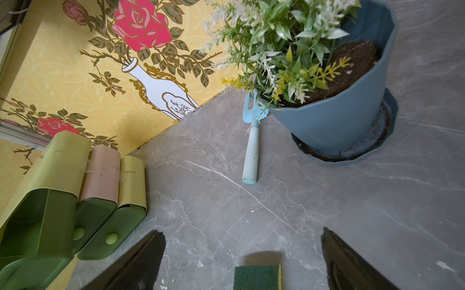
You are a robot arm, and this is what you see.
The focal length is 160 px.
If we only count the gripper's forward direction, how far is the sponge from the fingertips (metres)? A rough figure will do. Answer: 0.06
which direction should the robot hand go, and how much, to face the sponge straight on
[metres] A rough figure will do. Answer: right 0.02, down 0.15
